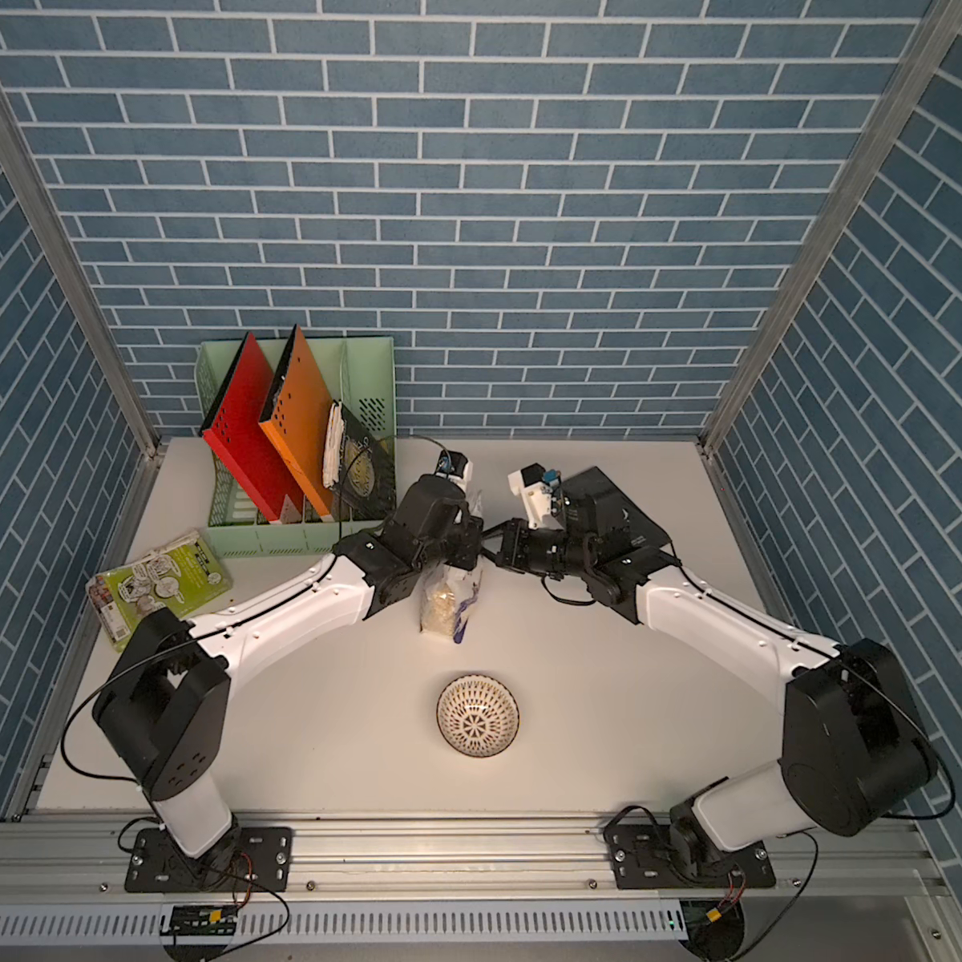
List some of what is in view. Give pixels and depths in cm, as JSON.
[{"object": "red perforated divider", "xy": [231, 422], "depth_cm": 86.5}, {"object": "aluminium mounting rail", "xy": [818, 862], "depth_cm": 69.3}, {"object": "mint green file crate", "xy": [357, 373], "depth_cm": 105.6}]
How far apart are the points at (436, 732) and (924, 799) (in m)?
0.639
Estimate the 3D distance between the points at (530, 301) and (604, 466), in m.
0.381
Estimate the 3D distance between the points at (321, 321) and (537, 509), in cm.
53.0
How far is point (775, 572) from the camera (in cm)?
108.2
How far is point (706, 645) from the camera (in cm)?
55.6
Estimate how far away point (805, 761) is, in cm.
46.2
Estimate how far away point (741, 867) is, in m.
0.745
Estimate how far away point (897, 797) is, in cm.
45.1
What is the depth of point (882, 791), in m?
0.445
